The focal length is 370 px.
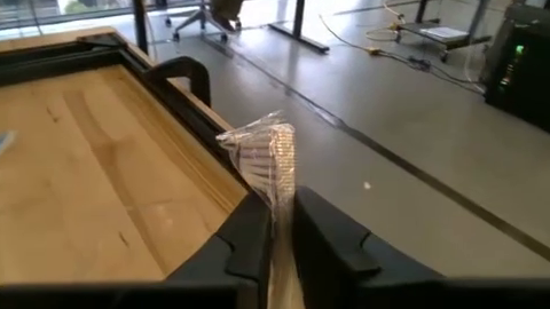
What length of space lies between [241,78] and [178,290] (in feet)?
7.861

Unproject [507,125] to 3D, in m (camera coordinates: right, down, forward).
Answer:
(1.306, -0.168, 2.168)

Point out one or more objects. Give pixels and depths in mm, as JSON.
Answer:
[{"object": "wrapped toothbrush", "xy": [273, 169], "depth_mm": 96}]

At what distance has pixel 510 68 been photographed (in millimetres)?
2251

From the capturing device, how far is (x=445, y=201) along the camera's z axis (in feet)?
5.217

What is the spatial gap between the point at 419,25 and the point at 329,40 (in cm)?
76.2

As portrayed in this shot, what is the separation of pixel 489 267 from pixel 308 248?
149.6 cm

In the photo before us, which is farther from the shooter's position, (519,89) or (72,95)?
(519,89)

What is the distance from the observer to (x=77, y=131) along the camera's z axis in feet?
1.206

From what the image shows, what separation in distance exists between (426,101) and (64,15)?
2868mm

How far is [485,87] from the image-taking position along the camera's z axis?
8.218ft

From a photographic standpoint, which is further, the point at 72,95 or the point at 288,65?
the point at 288,65

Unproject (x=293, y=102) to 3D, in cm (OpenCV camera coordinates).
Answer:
(10.6, -30.7, 216.9)

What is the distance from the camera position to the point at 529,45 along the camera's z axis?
2.149 metres

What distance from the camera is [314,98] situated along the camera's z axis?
2.216 metres

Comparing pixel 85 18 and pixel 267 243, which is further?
pixel 85 18

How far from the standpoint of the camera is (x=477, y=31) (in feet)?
9.532

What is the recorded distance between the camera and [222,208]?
0.300 m
